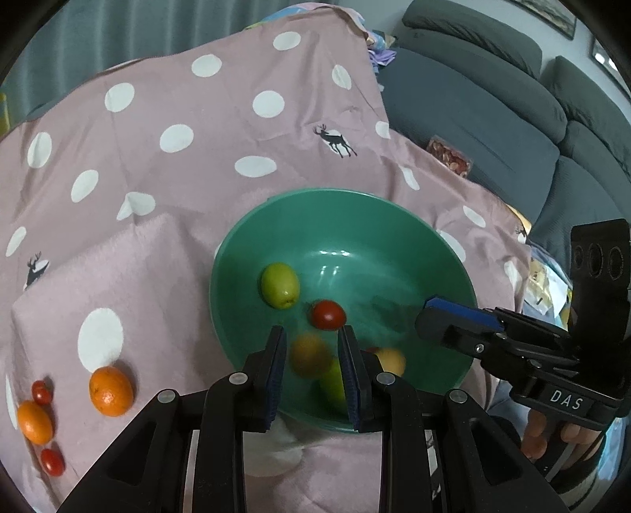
Give the pixel coordinates of a cherry tomato. Not visible? Then just say "none".
Answer:
(x=327, y=315)
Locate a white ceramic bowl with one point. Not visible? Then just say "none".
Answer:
none
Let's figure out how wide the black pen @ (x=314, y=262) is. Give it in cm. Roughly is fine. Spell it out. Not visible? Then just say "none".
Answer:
none
Point to the grey sofa. Not visible? Then just say "none".
Answer:
(x=493, y=111)
What's the distance from my viewpoint to the green bowl @ (x=394, y=221) in cm? Roughly is fine. Spell it out. Not visible? Then just say "none".
Answer:
Twenty-three centimetres
